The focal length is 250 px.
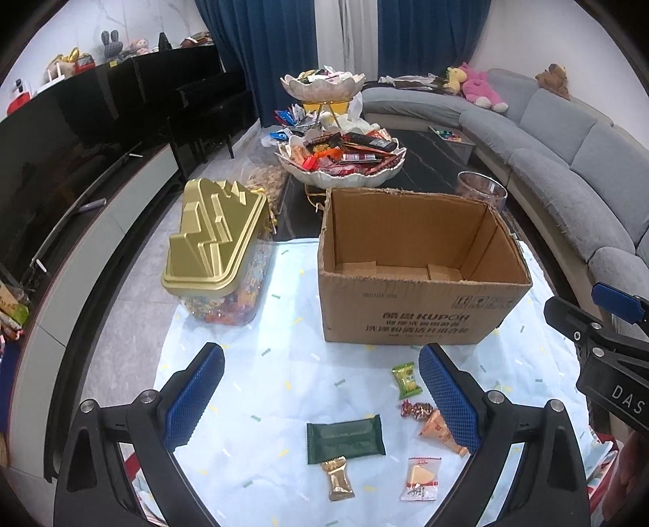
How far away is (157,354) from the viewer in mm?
759

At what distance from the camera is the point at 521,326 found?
12.28 inches

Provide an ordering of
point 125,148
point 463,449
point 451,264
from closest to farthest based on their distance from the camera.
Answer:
point 463,449 < point 451,264 < point 125,148

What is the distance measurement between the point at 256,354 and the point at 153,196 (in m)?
1.345

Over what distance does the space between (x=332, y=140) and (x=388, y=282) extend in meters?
0.457

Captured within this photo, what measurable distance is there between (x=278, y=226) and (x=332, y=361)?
303mm

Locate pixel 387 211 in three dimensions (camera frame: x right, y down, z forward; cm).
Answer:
(8.9, -8.6, 32.1)

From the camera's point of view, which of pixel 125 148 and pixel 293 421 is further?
pixel 125 148

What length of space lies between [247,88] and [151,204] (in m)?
1.636

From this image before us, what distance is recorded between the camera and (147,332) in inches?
32.22

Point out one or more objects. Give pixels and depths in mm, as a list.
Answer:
- table cover (284, 365): 317 mm

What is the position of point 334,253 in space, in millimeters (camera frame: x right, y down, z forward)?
(19, -34, 374)

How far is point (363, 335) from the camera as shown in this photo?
0.303 metres

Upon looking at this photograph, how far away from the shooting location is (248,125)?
213.5cm

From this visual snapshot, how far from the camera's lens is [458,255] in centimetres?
36.3

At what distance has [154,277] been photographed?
1.005 metres

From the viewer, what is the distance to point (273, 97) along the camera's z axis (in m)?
1.980

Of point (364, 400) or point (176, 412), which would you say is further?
point (364, 400)
